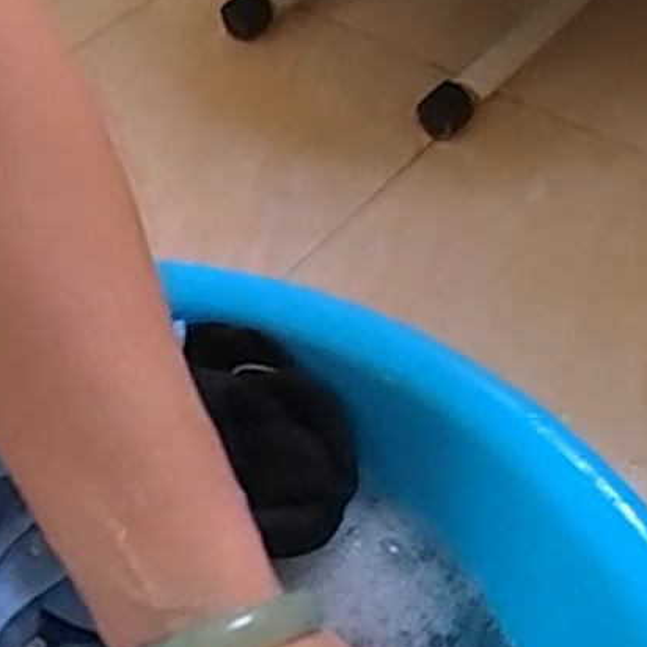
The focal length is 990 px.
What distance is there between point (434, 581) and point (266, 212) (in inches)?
13.13

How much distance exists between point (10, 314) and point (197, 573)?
9.1 cm

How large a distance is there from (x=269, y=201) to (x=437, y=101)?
140mm

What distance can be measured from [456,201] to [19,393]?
1.395 ft

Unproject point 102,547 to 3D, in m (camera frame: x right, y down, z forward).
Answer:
(-0.064, 0.065, 0.298)

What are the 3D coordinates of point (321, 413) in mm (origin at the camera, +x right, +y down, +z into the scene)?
(-1, 33, 370)

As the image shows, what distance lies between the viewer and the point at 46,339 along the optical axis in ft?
0.936

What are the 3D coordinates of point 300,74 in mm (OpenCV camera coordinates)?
(-17, -189, 755)

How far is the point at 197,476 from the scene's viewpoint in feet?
0.990

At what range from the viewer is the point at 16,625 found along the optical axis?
1.052ft

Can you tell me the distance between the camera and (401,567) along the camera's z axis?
14.80 inches

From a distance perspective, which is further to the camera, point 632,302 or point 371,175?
point 371,175

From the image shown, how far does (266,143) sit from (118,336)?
1.467ft

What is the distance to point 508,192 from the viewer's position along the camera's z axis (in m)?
0.664

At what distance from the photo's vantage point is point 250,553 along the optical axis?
0.993ft

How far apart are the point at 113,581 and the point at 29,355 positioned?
0.232 feet

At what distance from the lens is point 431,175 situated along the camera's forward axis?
0.682 m

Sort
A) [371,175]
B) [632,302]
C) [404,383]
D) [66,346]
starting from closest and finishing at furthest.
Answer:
[66,346] < [404,383] < [632,302] < [371,175]

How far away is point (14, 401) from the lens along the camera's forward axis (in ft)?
0.974

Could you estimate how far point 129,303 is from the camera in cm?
29.8

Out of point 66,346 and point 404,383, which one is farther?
point 404,383

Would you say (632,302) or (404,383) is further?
(632,302)

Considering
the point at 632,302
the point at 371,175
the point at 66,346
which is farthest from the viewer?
the point at 371,175
